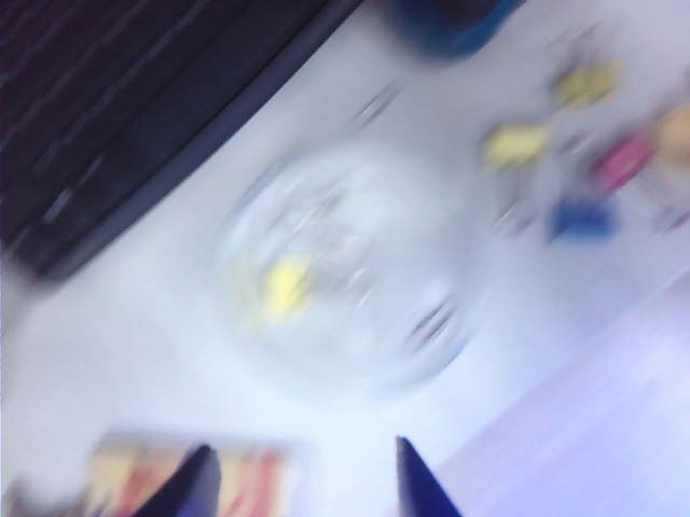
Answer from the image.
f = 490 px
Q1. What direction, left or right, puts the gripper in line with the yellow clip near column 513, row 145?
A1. Right.

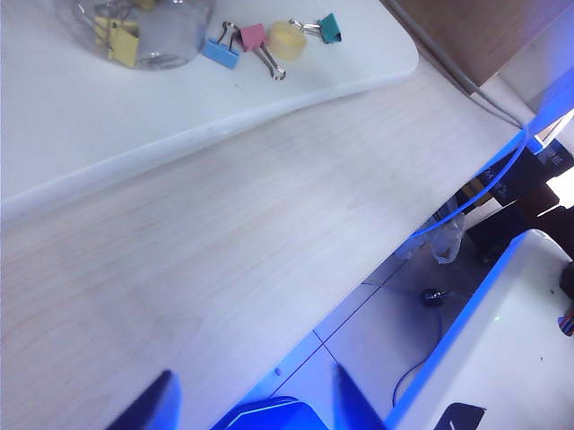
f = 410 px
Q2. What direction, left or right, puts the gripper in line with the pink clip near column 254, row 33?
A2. Left.

